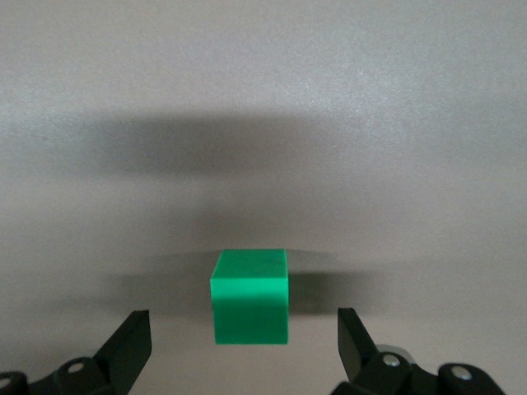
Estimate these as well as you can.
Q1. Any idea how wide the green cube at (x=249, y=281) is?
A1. About 3.4 centimetres

